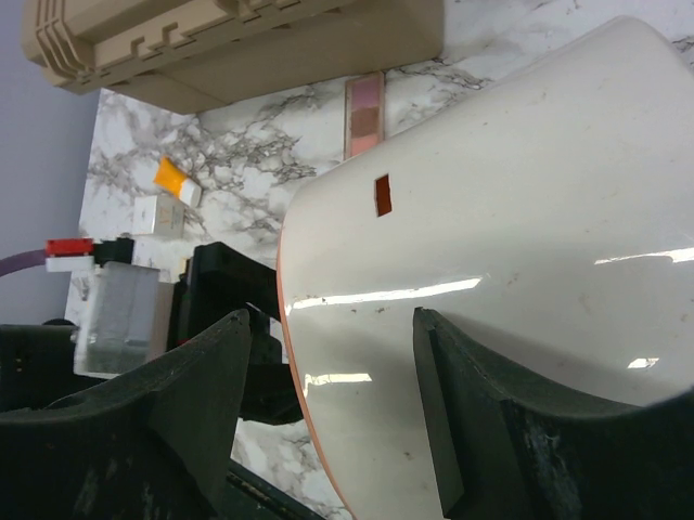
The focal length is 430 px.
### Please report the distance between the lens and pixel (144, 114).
It's roughly 70.6 cm from the lens.

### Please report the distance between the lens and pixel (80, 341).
It's roughly 17.6 cm from the lens.

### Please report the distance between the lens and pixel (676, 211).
It's roughly 11.7 cm from the lens.

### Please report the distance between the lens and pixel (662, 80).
It's roughly 12.7 cm from the lens.

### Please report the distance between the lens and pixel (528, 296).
It's roughly 13.4 cm from the lens.

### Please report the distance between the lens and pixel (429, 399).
It's roughly 12.4 cm from the lens.

